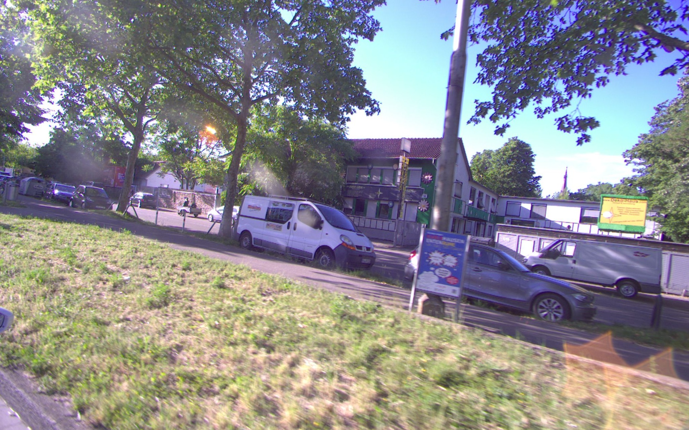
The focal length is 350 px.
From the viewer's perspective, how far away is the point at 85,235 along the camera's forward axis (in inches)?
372

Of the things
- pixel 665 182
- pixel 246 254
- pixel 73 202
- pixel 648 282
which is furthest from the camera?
pixel 665 182

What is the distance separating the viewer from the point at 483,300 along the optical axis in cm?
775

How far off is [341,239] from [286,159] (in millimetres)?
21964

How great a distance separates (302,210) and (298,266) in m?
2.15

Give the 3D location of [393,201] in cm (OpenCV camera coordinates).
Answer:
(405, -189, 2995)

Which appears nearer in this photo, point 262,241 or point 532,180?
point 262,241

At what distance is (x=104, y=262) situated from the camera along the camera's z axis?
6.61 metres

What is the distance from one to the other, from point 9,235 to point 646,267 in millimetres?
19491

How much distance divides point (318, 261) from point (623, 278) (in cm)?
1199

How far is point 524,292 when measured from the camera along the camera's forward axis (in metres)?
7.37

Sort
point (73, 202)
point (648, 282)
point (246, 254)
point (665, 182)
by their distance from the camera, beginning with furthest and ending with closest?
point (665, 182) → point (73, 202) → point (648, 282) → point (246, 254)

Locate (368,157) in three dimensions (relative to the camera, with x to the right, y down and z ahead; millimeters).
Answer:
(1981, -5741, 31227)

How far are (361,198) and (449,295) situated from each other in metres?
27.0

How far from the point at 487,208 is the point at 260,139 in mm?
33056

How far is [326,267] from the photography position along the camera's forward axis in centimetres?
970

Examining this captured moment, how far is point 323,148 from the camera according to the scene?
2817 centimetres

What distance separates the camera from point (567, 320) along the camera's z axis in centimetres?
664

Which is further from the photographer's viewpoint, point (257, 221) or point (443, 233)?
point (257, 221)

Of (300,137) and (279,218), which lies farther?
(279,218)

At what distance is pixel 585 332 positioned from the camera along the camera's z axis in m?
6.12

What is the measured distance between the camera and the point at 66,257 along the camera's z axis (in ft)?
20.4

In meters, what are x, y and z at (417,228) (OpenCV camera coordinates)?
(5.48, 0.27, 27.00)
